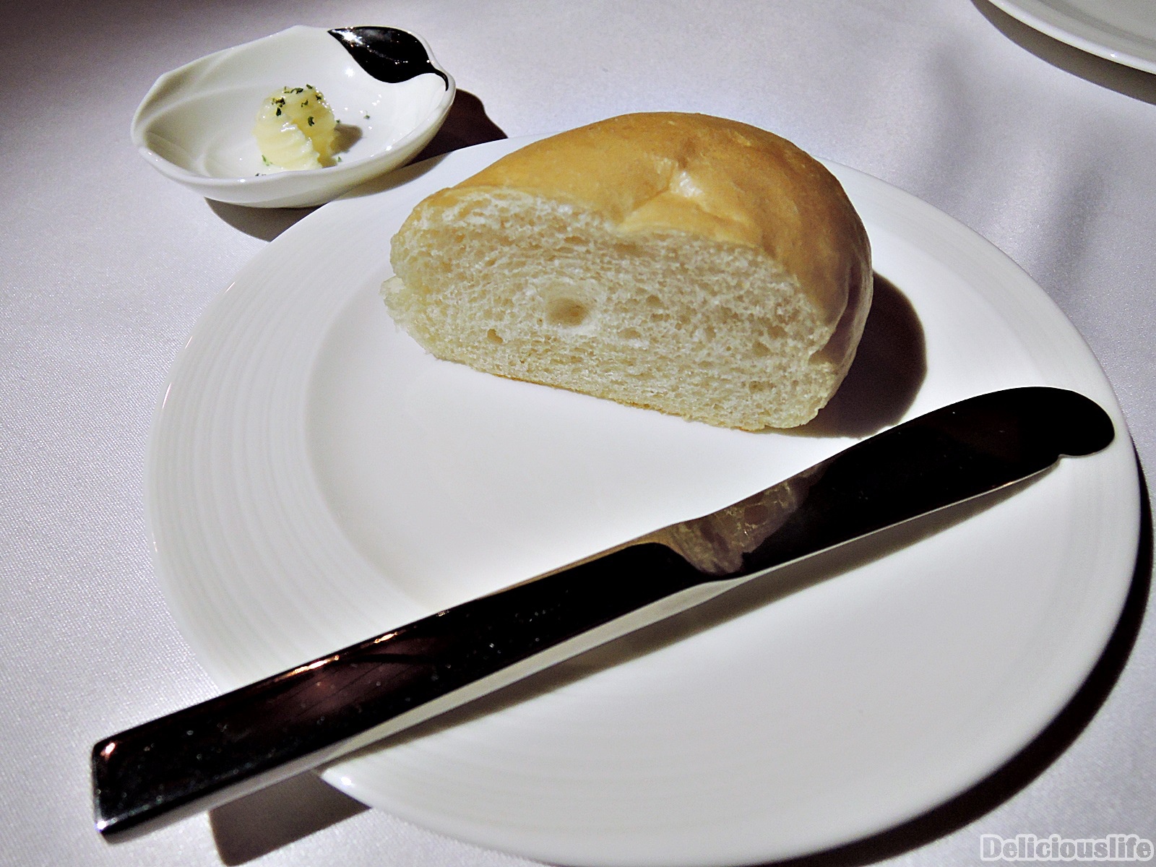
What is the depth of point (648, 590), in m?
0.12
